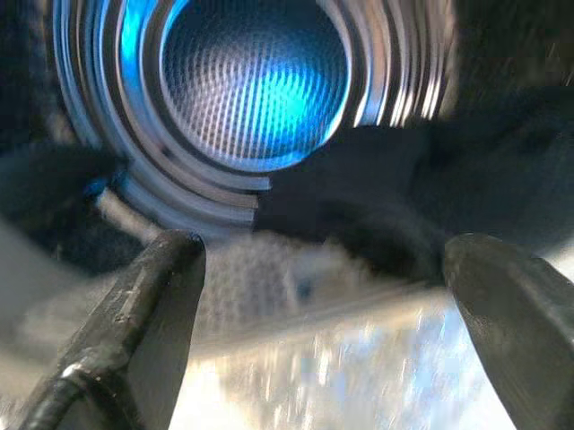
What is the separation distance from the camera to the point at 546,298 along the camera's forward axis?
64 millimetres

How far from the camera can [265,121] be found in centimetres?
59.3

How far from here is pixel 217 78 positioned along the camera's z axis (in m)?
0.59

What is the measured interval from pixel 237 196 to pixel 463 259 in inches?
21.68

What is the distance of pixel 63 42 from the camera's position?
52.1 centimetres

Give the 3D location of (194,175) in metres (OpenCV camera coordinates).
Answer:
(-0.155, -0.063, 0.590)

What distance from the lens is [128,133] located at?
1.725ft

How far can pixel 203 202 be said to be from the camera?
588 millimetres

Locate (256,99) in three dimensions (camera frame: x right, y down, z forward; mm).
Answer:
(-54, -186, 593)

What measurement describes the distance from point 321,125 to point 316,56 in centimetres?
11.1

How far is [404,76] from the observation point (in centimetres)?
57.9

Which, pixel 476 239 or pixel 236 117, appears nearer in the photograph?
pixel 476 239

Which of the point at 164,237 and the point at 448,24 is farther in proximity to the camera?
the point at 448,24

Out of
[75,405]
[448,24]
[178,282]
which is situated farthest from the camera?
[448,24]

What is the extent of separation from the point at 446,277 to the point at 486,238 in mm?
17

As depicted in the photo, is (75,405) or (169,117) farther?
(169,117)

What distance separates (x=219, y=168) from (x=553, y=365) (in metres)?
0.56

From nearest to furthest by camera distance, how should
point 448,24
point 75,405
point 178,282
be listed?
1. point 75,405
2. point 178,282
3. point 448,24

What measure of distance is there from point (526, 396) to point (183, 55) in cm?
62.6

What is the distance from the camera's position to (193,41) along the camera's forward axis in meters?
0.58

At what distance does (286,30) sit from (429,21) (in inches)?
9.03

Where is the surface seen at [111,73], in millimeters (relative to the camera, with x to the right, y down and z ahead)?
(-277, -218, 562)

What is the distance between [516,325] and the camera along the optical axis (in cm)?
7.0
